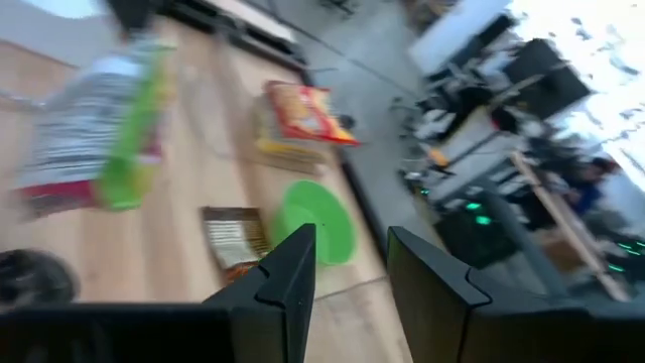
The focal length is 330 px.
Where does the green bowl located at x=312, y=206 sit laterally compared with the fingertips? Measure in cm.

2.6 left

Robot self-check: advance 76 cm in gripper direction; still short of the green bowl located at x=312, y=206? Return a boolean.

False

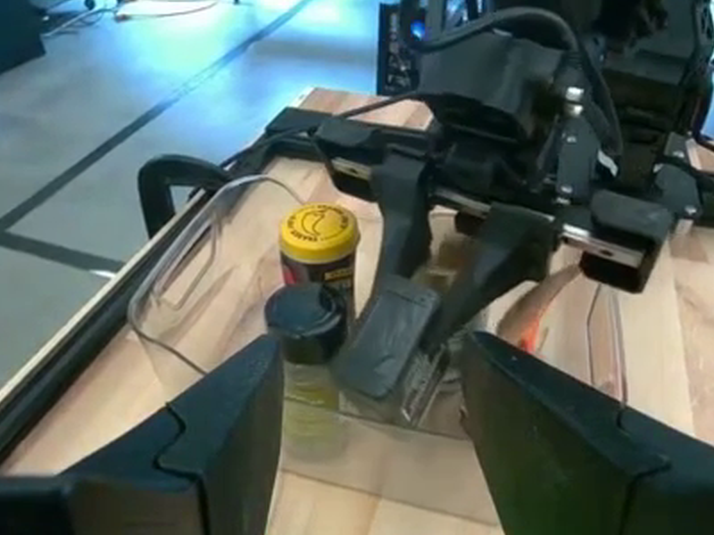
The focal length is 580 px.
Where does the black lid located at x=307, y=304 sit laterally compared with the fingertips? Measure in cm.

2.2 left

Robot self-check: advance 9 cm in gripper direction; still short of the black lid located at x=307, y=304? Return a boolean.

True

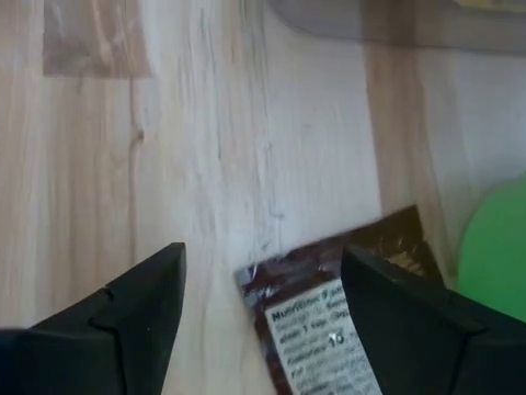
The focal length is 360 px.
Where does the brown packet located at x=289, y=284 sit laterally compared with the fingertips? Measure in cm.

1.1 right

